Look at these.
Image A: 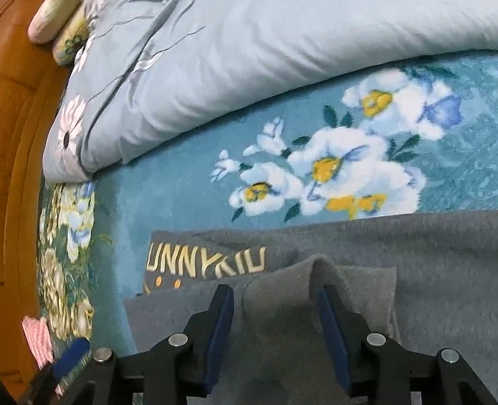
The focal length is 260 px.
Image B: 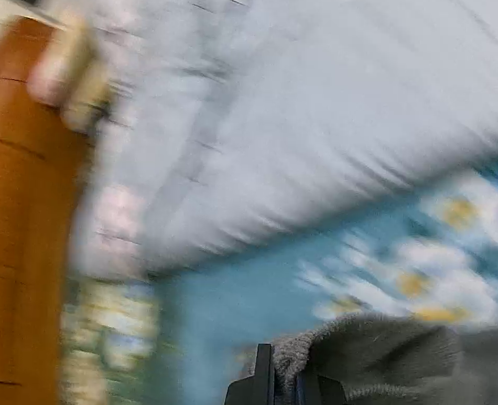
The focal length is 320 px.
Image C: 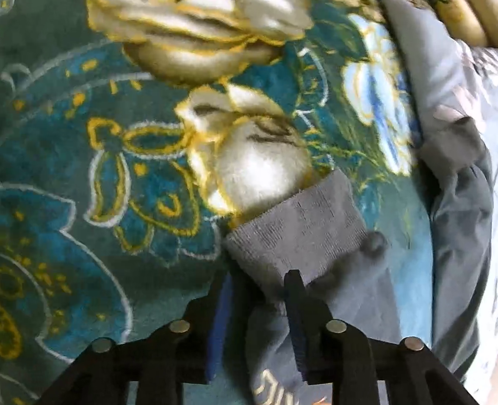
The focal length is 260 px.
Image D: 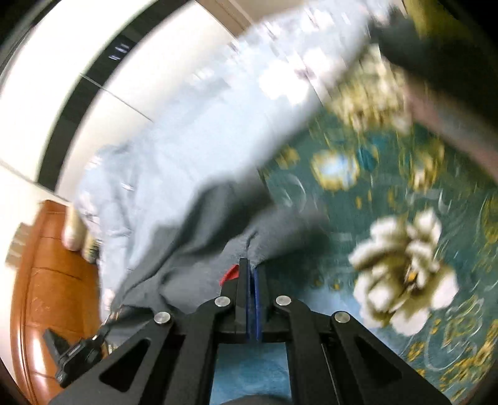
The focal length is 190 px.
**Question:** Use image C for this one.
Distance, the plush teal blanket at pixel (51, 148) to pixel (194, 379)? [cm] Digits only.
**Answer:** 12.4

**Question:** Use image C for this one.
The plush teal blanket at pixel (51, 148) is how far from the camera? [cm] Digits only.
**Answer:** 10.3

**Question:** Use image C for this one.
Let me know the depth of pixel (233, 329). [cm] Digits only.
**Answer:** 14.6

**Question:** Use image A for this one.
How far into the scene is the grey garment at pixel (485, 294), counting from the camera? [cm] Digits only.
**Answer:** 10.4

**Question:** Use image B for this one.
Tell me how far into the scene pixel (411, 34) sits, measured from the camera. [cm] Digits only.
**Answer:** 28.6

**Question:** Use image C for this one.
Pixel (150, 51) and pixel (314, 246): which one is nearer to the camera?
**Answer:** pixel (150, 51)

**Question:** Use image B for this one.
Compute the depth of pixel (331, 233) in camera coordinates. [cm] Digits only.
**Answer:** 30.8

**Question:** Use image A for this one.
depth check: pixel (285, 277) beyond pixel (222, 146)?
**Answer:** no

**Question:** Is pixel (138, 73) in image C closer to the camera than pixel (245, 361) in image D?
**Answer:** yes

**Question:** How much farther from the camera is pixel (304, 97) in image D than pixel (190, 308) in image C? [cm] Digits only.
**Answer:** 23.9

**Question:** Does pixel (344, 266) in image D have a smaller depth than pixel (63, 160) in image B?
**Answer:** yes

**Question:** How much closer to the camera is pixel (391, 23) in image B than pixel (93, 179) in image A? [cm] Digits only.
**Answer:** 9.5

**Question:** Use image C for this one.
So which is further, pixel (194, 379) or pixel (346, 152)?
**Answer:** pixel (346, 152)

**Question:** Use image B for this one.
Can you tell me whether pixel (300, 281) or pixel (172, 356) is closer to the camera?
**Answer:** pixel (300, 281)

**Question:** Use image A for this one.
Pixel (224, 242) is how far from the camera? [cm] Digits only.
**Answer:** 22.0

